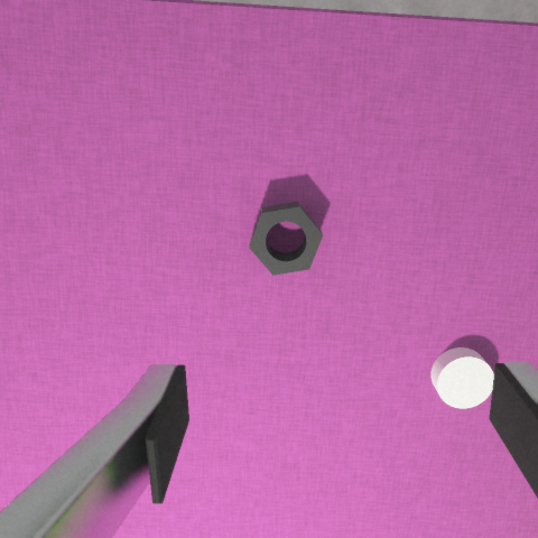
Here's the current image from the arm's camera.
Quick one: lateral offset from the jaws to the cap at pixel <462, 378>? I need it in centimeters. 10.0 centimeters right
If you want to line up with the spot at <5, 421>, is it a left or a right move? left
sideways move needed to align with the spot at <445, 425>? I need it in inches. 3.8 inches right
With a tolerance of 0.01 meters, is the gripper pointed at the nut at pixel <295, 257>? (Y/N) N
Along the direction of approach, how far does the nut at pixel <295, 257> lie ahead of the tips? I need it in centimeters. roughly 20.0 centimeters
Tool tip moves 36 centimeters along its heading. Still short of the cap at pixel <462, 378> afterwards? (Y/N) N
